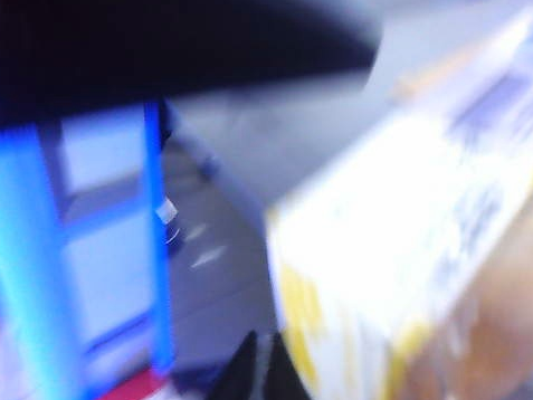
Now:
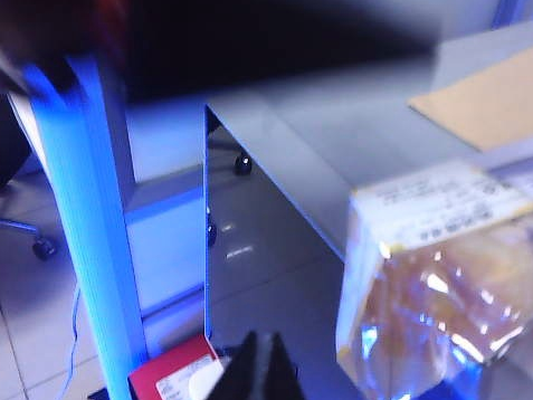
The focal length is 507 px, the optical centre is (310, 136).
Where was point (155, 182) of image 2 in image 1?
[94, 193]
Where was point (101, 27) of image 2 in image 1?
moved
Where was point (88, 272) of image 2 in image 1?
[16, 303]
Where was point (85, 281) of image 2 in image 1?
[13, 314]
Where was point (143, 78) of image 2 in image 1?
moved
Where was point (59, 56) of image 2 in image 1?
moved
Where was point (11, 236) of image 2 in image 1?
out of view
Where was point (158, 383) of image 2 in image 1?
out of view
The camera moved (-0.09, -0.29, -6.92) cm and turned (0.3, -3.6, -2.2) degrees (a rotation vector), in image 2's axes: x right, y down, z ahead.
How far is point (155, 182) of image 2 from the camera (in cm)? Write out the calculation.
Match in image 1: (94, 193)
Lens distortion: small
Corrected for the turn = (94, 193) rotated by (-0.3, 3.6, 2.2) degrees = (129, 187)
Parallax in x = 129 - 155 = -26 px
Pixels from centre = 129 - 310 = -181 px
Depth = (focal length * move right - pixels from centre * move ahead) / parallax = (507 * (-0.09) - (-181) * (-6.92)) / (-26) = (-45.63 - 1252.52) / (-26) = -1298.15 / (-26) = 49.9 cm
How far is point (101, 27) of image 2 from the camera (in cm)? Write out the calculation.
Match in image 1: it moved, so can't triangulate
Depth: about 12.0 cm
